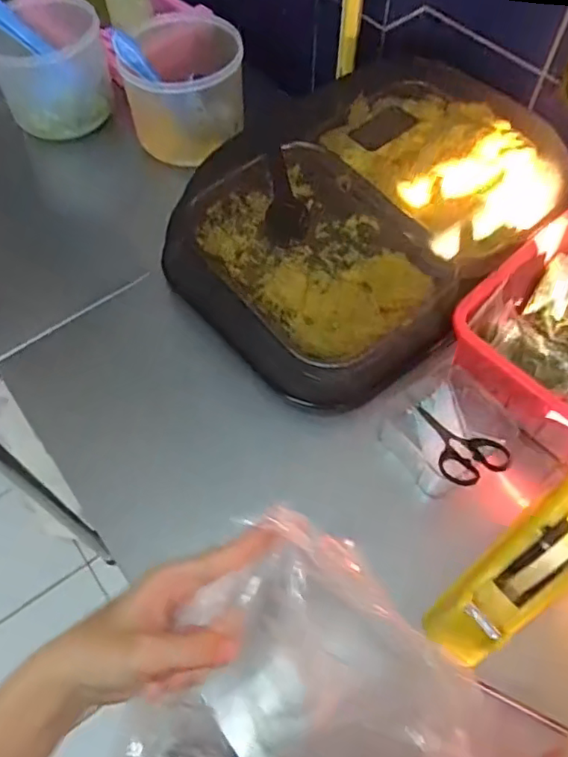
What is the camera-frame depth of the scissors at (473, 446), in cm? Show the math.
Opposite edges: (415, 409), (510, 456)
Physical span across the view ≈ 10.5 cm
Span in pixels = √((510 − 415)² + (456 − 409)²) = 106 px
Focal length ≈ 570 px
Distance = focal length × physical span ÷ span in pixels = 570 × 10.5 ÷ 106 = 56.5 cm
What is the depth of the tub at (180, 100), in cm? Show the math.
Opposite edges: (184, 11), (184, 168)
Physical span across the view ≈ 22.3 cm
Span in pixels = 168 − 11 = 157 px
Distance = focal length × physical span ÷ span in pixels = 570 × 22.3 ÷ 157 = 81.0 cm
